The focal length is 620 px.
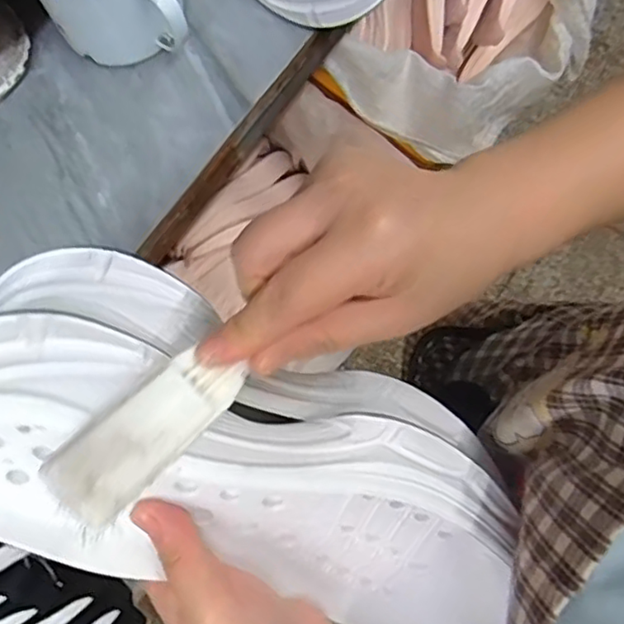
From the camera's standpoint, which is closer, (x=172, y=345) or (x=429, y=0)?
(x=172, y=345)

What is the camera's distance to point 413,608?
1.128 ft

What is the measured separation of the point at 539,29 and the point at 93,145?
0.786m

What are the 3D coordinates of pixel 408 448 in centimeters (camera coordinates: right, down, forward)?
(4.3, 6.0, 28.0)

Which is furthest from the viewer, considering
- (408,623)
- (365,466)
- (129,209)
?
(129,209)

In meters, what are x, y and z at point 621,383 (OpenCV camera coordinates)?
(0.116, 0.026, 0.238)

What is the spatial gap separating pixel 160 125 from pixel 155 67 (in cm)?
5.0

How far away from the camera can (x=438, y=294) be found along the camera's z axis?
23.0cm

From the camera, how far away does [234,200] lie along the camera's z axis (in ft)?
3.481

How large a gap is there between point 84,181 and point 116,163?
27 mm

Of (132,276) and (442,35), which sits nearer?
(132,276)

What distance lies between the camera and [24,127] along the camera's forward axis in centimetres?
46.5

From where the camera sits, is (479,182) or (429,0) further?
(429,0)

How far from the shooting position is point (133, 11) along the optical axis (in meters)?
0.438

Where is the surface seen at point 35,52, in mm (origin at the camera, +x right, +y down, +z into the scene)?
(-219, -206, 476)

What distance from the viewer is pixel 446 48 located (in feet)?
2.971

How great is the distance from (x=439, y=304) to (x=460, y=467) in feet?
0.315

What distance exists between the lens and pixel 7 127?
46.5 cm

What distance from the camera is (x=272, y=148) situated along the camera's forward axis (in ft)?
3.709

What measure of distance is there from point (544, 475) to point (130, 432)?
0.557 feet

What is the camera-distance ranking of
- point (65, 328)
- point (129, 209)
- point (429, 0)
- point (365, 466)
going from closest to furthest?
point (65, 328)
point (365, 466)
point (129, 209)
point (429, 0)

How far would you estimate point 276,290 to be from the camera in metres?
0.214

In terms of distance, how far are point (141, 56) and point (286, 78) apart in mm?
112
